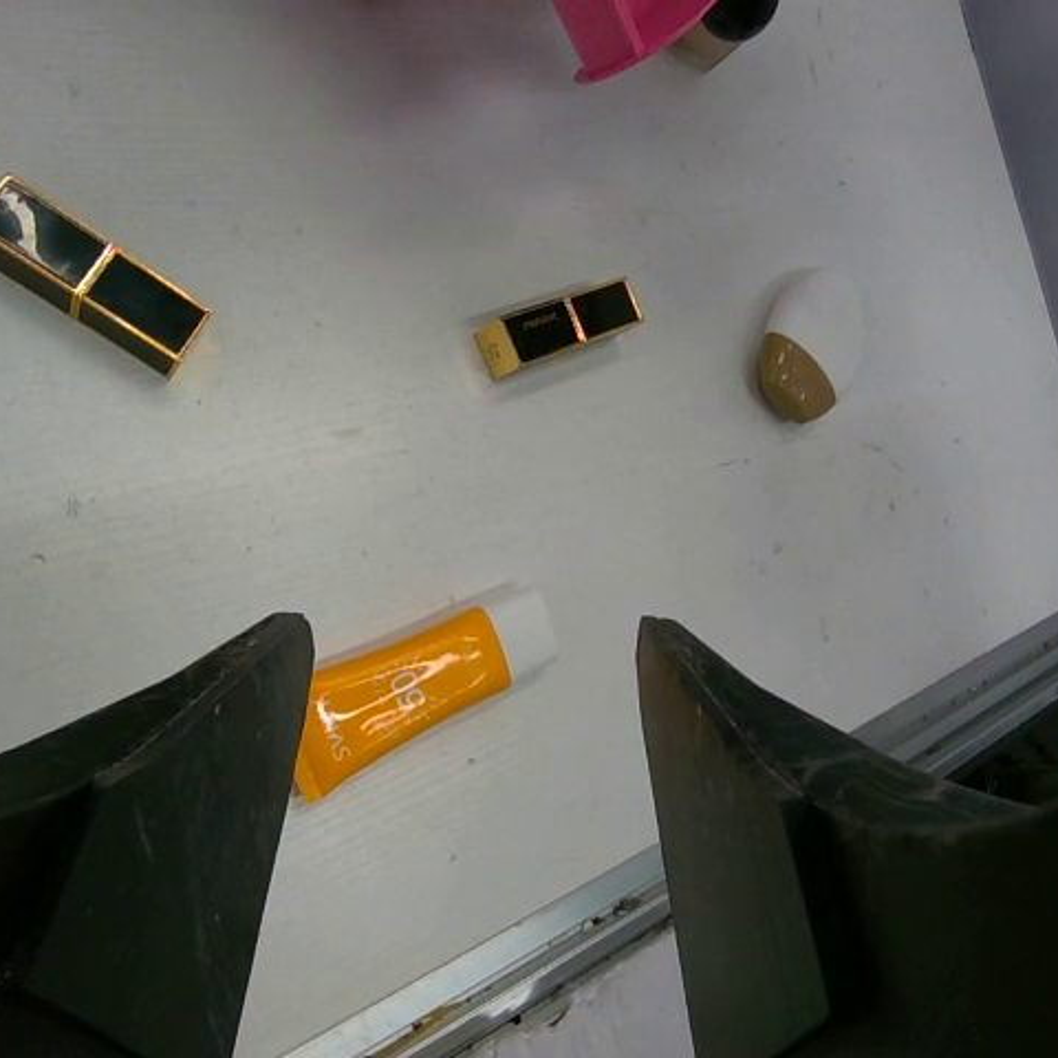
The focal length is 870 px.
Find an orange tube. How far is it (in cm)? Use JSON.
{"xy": [373, 699], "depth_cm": 31.6}
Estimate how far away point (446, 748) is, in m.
0.345
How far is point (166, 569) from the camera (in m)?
0.302
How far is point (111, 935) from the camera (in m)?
0.076
